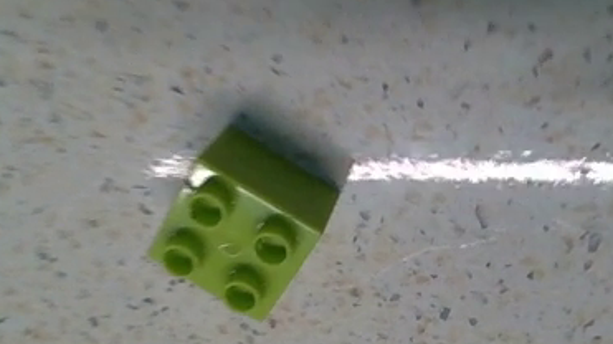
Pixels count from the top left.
### Planning a pinch grasp on the light green lego: how wide is it?
1.2 inches

